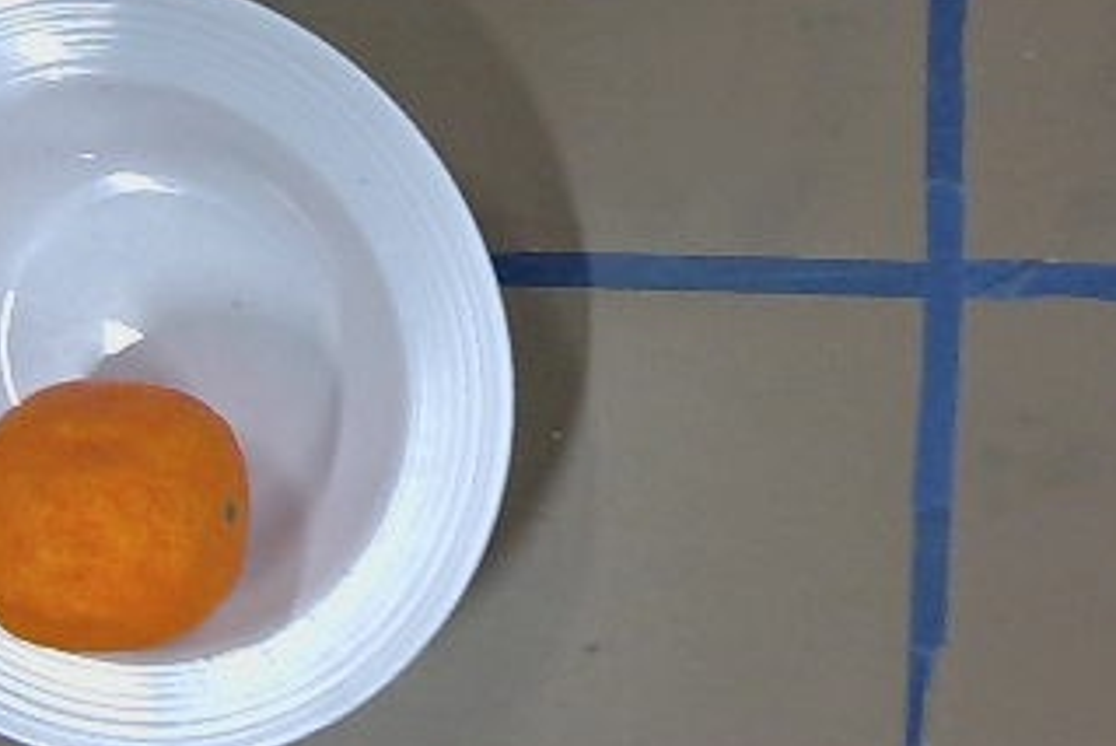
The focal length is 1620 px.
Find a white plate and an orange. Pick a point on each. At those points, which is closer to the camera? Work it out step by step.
White plate: pixel (82, 169), depth ≈ 45.9 cm
Orange: pixel (106, 495), depth ≈ 41.4 cm
Depths: 41.4 < 45.9
Closer to the camera: orange
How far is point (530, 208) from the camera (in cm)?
45.2
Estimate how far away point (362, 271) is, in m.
0.442
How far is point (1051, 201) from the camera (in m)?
0.427
